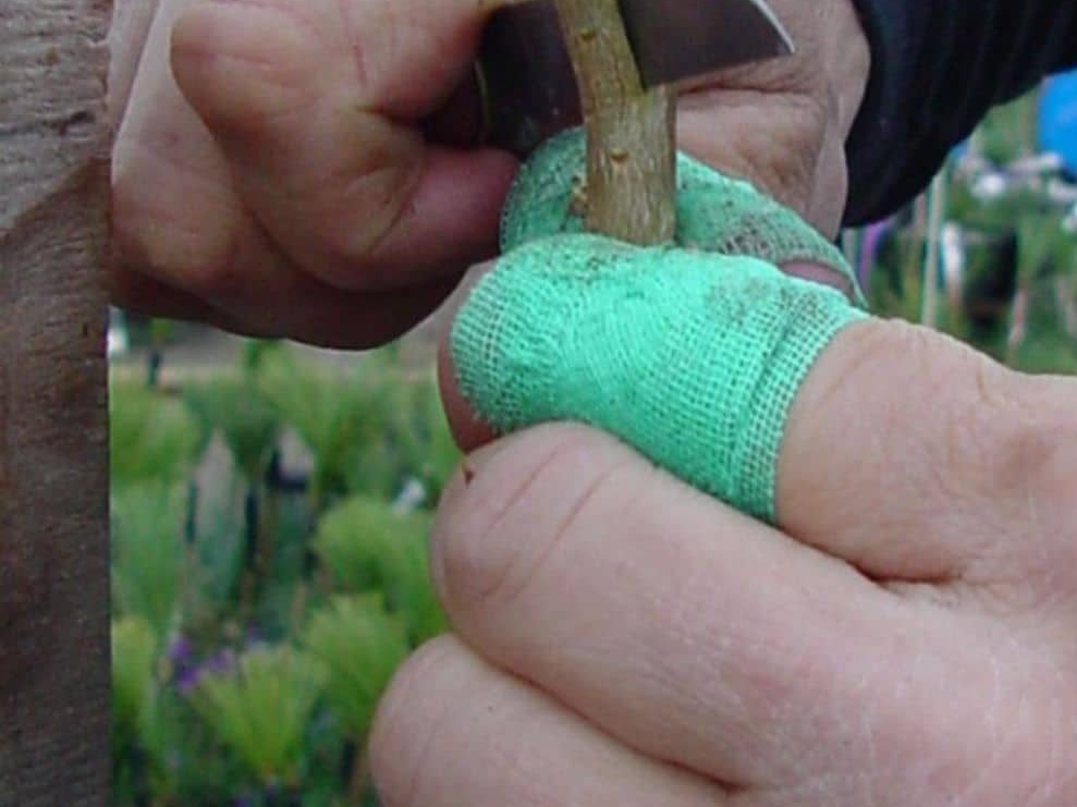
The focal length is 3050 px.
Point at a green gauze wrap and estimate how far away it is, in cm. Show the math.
Location: (652, 323)
Edge pixels: (476, 289), (812, 358)
Span in pixels = sqrt((812 - 476)^2 + (358 - 289)^2) = 343 px
Real span ≈ 3.6 cm
Depth = focal length * real span / span in pixels = 3050 * 3.6 / 343 = 32.0 cm
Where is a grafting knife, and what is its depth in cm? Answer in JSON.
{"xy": [655, 31], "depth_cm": 33.6}
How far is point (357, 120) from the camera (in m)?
0.363
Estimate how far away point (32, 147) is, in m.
0.321
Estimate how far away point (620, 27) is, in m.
0.336
